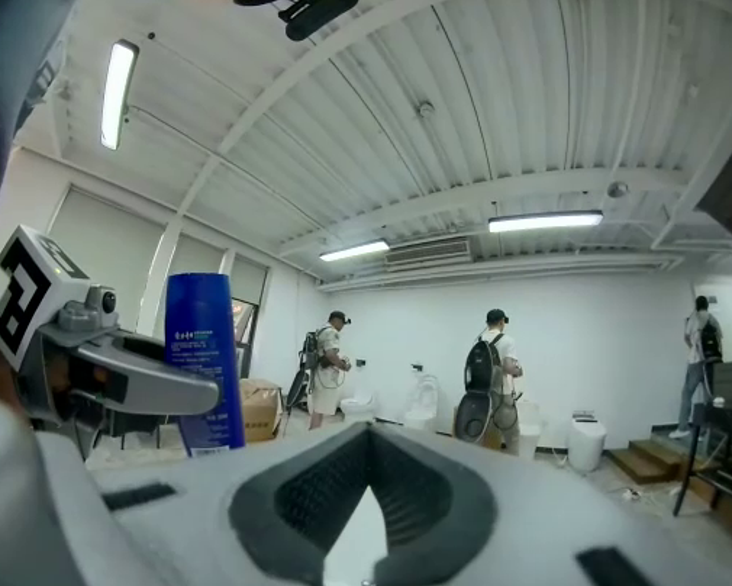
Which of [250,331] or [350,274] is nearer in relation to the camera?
[250,331]

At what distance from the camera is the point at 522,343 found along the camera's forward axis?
8.386ft

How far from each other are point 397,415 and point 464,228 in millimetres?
2949

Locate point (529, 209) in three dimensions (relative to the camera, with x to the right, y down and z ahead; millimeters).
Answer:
(1834, -994, 2076)

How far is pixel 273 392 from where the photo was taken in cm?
228.9

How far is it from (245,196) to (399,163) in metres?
1.92

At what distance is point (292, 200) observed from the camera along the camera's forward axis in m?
2.62

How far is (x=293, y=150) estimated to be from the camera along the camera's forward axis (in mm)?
1898

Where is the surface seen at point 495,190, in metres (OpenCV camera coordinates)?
(1.212, -1.005, 1.832)

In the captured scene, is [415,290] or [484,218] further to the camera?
[415,290]

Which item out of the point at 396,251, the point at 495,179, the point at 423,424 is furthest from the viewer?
the point at 396,251

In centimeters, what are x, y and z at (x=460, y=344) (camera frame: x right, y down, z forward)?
(141.4, 75.6, 304.5)

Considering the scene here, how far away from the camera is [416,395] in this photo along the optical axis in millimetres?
2874

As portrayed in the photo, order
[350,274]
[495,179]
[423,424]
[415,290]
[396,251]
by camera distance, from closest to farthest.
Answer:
[495,179]
[423,424]
[396,251]
[415,290]
[350,274]

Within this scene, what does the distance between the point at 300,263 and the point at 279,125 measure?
2639 millimetres

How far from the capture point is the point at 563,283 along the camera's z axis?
2.45 m

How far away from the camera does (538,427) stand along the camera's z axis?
182.2 cm

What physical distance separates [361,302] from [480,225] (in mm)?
2580

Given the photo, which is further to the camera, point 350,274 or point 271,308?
point 350,274

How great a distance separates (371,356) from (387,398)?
0.80 metres

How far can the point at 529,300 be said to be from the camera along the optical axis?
104.96 inches

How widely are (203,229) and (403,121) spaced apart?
3.04 metres

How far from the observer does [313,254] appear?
12.733ft
